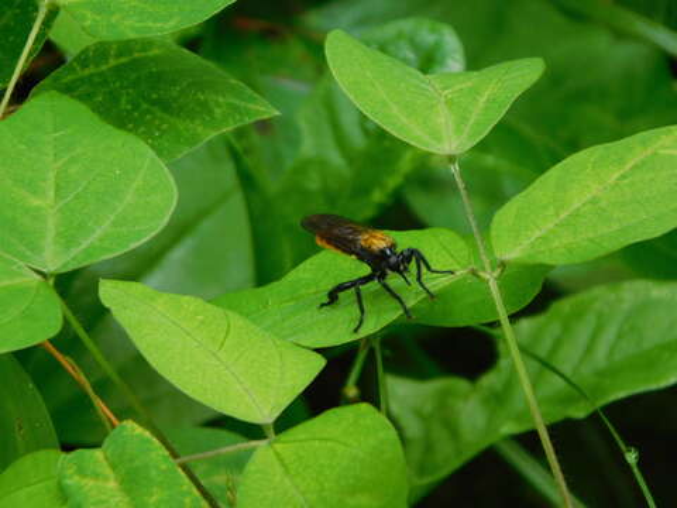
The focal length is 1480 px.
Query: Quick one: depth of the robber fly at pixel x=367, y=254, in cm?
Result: The estimated depth of the robber fly at pixel x=367, y=254 from the camera is 21.4 centimeters.
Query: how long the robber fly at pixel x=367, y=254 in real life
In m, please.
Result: At full length, the robber fly at pixel x=367, y=254 measures close to 0.022 meters.
